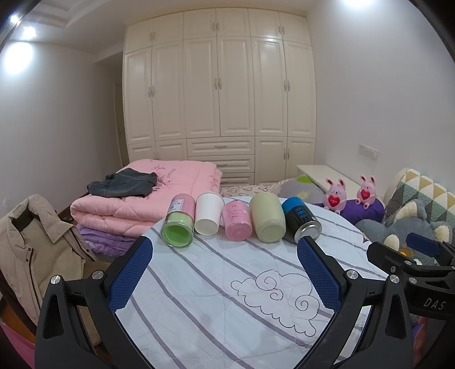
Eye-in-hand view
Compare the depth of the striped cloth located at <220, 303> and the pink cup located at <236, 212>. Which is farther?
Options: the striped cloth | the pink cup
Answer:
the pink cup
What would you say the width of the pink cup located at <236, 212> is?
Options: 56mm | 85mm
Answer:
56mm
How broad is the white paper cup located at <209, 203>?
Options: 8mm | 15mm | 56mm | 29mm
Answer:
56mm
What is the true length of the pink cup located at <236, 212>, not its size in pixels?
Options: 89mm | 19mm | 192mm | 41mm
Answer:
89mm
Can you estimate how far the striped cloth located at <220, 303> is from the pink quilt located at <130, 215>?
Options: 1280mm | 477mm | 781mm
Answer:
781mm
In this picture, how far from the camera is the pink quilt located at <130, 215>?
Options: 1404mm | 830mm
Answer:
830mm
